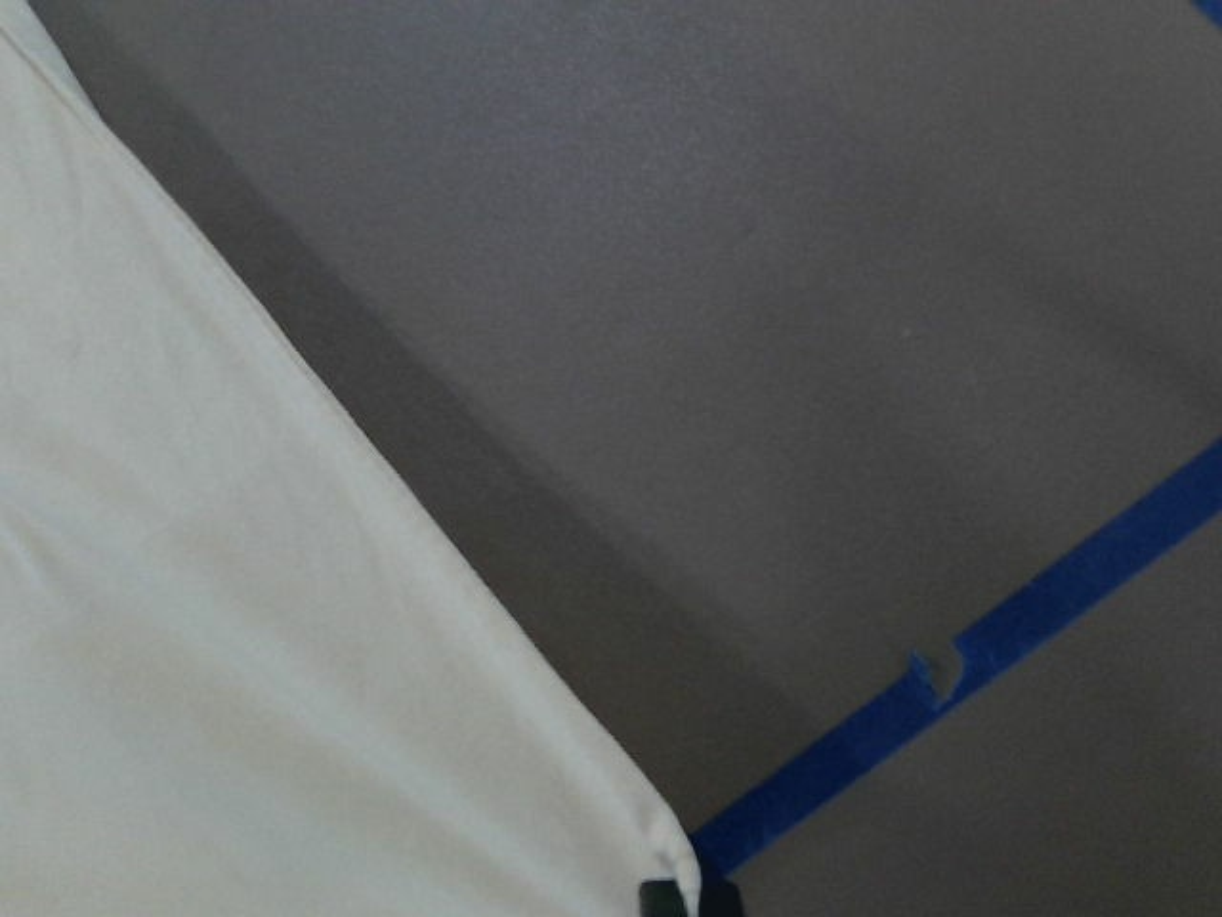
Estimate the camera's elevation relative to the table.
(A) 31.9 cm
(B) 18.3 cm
B

